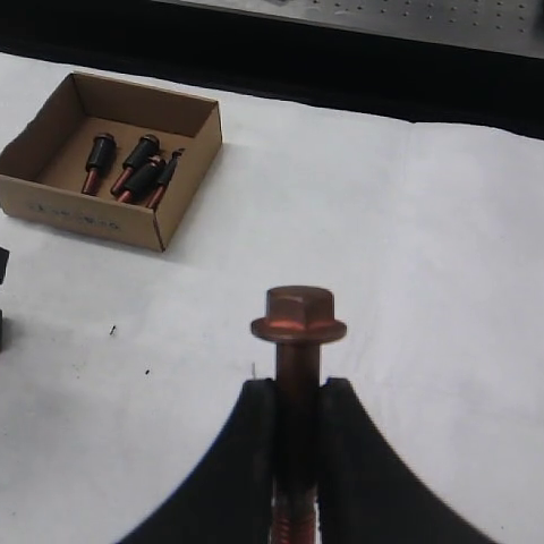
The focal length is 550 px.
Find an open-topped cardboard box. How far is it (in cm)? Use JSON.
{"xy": [75, 209], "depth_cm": 45.1}
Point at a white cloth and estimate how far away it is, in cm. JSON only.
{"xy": [470, 285], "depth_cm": 46.1}
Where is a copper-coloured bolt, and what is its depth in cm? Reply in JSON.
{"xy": [299, 316], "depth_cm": 10.1}
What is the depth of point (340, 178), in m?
0.528
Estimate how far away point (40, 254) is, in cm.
46.7
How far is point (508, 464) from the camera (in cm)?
37.6
